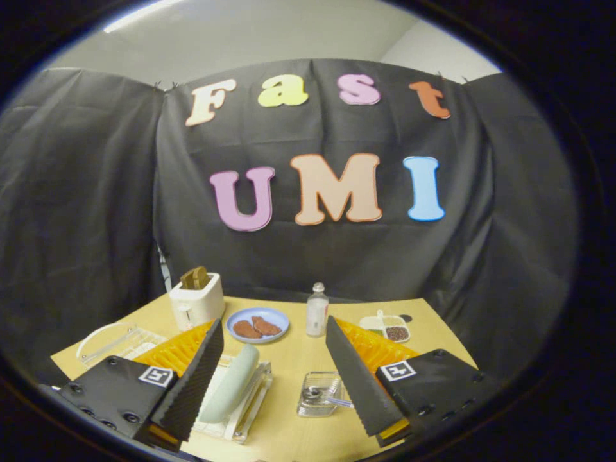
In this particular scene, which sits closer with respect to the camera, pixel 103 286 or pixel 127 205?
pixel 103 286

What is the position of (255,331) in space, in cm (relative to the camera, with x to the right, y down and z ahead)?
(-15.1, 35.0, 55.4)

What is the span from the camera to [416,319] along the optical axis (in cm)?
59.1

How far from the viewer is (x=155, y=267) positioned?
837mm

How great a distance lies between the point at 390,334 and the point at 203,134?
119.4 cm

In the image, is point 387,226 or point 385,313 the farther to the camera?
point 387,226

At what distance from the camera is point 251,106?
2.605ft

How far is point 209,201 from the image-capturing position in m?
0.882

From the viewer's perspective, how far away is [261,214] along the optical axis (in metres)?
0.868

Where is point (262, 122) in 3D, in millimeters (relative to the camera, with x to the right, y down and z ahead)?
(-183, -559, 802)

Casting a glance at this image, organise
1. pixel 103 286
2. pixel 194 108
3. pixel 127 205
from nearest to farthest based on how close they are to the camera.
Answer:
pixel 103 286, pixel 127 205, pixel 194 108

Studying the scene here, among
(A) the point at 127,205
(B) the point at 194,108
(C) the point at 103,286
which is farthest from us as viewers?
(B) the point at 194,108

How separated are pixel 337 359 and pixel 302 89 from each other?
3.546 ft

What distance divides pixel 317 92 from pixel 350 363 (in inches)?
41.43

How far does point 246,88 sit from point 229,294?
1.206 meters

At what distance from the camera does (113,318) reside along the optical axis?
52.6 centimetres

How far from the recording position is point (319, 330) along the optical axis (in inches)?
21.12

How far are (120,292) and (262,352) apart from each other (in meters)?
0.712

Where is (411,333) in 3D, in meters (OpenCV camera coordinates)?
(0.335, 0.352, 0.517)

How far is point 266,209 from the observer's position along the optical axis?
862mm

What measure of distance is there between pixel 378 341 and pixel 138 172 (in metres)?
1.138

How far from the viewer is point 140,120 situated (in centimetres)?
67.7

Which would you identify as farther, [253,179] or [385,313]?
[253,179]
